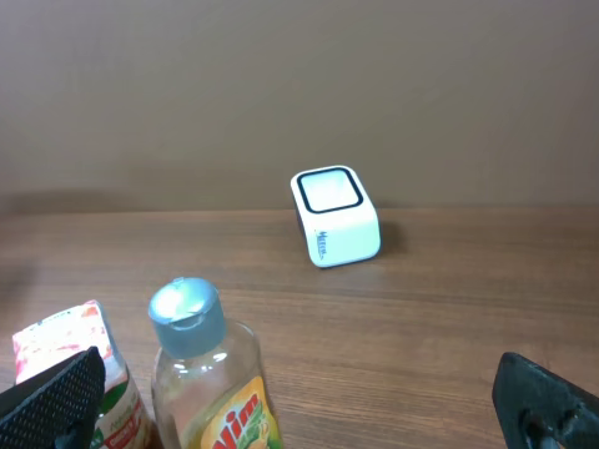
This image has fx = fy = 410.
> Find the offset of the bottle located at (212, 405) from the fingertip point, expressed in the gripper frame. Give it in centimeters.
Move 4.0 centimetres to the left, 8.3 centimetres down and 6.2 centimetres forward.
